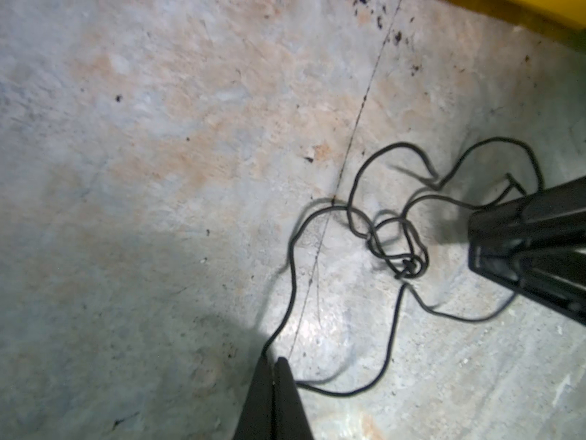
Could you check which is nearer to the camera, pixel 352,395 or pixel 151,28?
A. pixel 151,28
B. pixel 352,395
A
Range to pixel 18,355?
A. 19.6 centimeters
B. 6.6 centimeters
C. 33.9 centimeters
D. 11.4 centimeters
B
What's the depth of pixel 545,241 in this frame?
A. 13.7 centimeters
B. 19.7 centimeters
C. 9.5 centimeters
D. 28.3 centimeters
C
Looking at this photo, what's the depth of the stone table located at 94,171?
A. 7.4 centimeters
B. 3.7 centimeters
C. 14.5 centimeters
A
